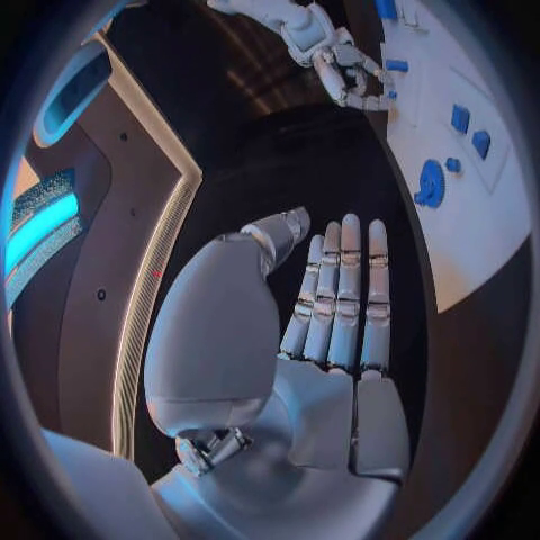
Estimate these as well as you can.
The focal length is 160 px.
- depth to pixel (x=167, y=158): 1.340 m.
